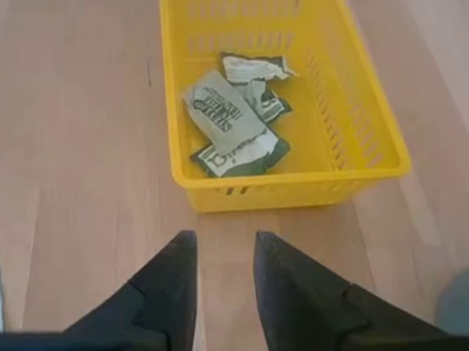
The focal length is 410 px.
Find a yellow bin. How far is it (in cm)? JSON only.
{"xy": [374, 116], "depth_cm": 21.4}
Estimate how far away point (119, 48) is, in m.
0.30
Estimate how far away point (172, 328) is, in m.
0.06
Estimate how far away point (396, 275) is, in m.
0.22
